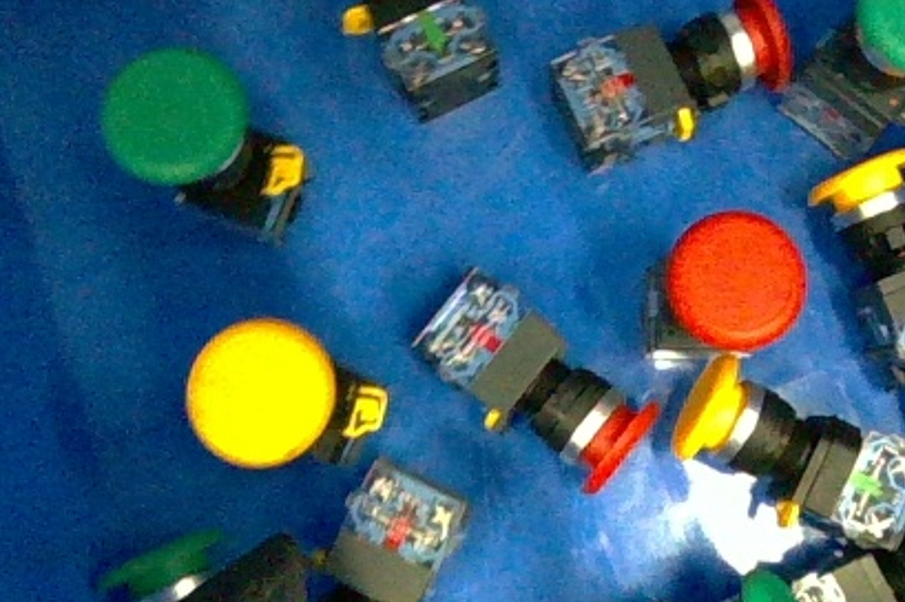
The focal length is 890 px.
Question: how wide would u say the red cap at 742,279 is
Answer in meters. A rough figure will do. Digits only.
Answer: 0.04

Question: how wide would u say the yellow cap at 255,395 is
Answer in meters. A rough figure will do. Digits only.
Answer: 0.04

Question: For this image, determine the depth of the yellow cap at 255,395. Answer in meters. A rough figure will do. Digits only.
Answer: 0.23

